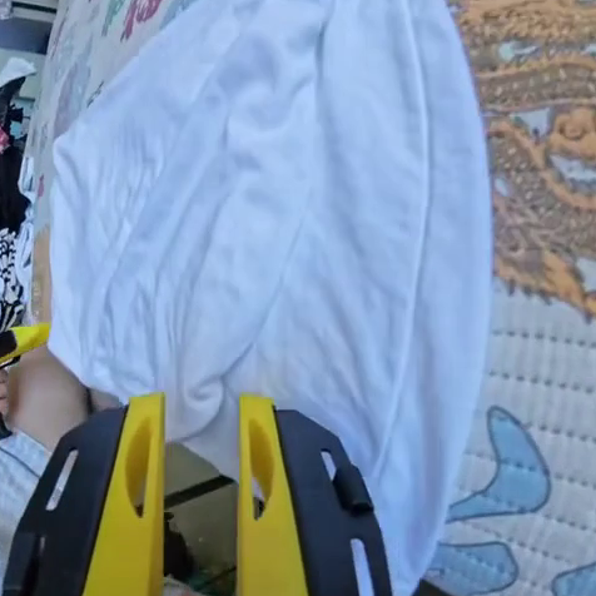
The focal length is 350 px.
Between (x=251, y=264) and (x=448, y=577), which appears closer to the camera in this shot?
(x=448, y=577)

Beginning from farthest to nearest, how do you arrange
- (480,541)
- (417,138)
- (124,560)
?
(417,138)
(480,541)
(124,560)

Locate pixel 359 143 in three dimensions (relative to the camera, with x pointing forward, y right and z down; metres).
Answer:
(0.151, 0.028, -0.066)

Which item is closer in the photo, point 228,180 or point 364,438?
point 364,438

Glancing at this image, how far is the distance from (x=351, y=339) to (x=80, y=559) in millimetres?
120

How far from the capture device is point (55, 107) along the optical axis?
1.748ft

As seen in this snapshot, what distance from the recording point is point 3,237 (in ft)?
1.880

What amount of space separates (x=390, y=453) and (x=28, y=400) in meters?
0.524

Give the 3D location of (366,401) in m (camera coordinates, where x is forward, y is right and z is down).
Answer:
(0.135, 0.028, 0.039)

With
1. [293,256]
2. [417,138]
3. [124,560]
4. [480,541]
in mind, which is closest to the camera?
[124,560]

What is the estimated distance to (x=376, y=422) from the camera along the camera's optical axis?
131mm

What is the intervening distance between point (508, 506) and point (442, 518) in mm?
26

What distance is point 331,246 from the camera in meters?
0.154

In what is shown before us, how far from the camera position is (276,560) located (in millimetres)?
56

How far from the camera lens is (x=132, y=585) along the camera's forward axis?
1.70 inches

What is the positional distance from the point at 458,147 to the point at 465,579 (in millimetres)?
160

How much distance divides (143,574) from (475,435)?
0.359 ft

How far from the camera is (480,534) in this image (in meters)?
0.102

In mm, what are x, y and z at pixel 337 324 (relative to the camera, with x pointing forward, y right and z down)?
(147, 16, 11)

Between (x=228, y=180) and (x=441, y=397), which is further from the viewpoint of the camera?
(x=228, y=180)

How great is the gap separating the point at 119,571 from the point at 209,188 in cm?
18.9

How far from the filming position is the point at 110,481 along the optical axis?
0.066m

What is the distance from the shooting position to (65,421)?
420mm
